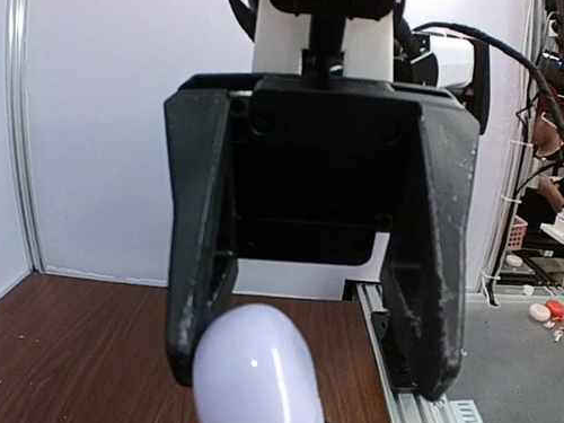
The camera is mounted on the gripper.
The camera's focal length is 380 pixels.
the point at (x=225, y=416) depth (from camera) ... 6.0 centimeters.
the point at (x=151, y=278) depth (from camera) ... 76.3 centimeters.
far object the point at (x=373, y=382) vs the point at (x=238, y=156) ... The point at (x=373, y=382).
